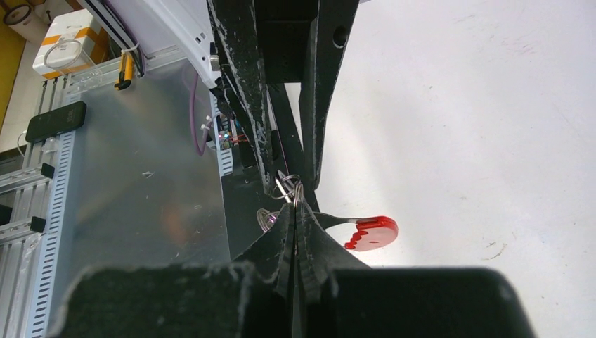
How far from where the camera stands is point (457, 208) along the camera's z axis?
18.82 inches

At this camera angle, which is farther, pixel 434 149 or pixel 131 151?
pixel 131 151

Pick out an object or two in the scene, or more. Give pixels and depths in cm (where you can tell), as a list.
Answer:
- keyring (289, 189)
- metal shelf (140, 183): 60.4 cm

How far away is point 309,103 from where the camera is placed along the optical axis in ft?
0.535

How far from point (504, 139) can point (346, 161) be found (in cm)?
27.0

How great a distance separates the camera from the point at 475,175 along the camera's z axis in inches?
19.49

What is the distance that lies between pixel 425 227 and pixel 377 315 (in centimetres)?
49.0

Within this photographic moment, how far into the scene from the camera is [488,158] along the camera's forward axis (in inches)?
19.83

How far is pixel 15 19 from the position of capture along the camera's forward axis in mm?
2055

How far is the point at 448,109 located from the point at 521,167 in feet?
0.505

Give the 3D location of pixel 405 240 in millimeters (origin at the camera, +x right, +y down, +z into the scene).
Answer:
(166, 107, 471)

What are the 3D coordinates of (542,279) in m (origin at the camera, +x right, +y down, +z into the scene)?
(0.339, 0.149, 0.417)

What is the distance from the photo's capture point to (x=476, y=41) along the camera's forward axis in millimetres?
611

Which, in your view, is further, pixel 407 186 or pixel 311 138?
pixel 407 186

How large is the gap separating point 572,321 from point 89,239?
77.8 cm

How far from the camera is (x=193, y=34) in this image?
0.456 meters

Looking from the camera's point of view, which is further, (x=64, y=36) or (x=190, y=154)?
(x=64, y=36)

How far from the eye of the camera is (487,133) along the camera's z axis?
0.523 m
